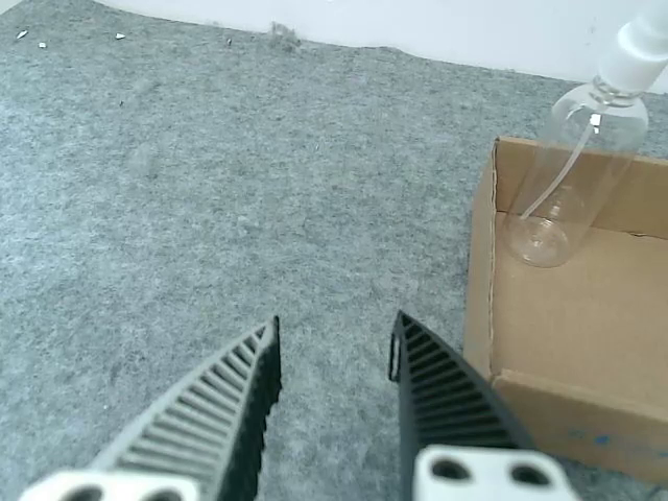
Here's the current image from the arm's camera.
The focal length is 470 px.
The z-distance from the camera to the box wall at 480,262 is 10.4 in.
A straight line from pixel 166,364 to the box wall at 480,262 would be 7.0 in long.
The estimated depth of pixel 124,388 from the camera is 9.1 in.
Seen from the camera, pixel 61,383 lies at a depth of 9.2 in.
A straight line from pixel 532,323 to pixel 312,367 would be 5.0 in long.
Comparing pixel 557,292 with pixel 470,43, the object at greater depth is pixel 470,43.
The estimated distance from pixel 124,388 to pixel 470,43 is 16.5 in.
